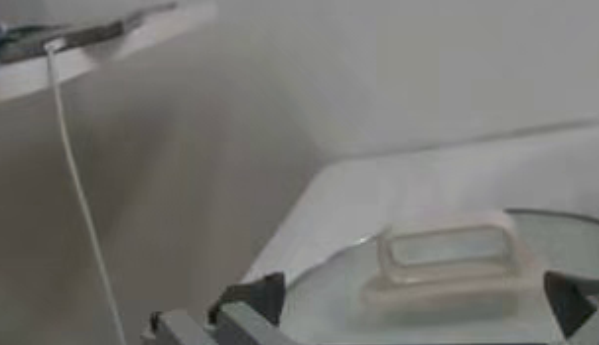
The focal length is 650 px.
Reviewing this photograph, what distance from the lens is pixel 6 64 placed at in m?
0.415

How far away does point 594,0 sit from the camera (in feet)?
2.040

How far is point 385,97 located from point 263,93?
0.147 metres

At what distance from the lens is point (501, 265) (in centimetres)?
38.2

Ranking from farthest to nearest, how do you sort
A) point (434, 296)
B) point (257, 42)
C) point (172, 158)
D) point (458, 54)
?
point (172, 158) > point (257, 42) > point (458, 54) > point (434, 296)

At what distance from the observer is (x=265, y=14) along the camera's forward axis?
736 millimetres

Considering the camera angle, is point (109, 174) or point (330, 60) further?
point (109, 174)

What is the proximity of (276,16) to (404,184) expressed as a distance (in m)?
0.245

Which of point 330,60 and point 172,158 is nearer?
point 330,60

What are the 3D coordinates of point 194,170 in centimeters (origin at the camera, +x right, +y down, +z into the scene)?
(-12.9, -0.4, 84.1)

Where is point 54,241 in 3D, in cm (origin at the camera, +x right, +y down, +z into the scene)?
(-34.0, 9.5, 96.6)

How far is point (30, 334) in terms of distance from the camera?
3.438 feet

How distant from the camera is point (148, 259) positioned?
2.998 feet

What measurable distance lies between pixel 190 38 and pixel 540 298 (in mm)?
526

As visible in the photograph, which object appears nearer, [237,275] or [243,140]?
[243,140]

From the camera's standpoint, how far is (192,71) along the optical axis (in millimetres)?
791

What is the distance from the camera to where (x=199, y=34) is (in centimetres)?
76.9

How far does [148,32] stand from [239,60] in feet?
0.878

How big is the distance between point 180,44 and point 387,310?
18.38 inches

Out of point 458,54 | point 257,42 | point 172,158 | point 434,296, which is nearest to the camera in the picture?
point 434,296

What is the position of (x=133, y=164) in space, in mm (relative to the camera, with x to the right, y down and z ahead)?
(-210, -12, 866)

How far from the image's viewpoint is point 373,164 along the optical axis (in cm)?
72.9
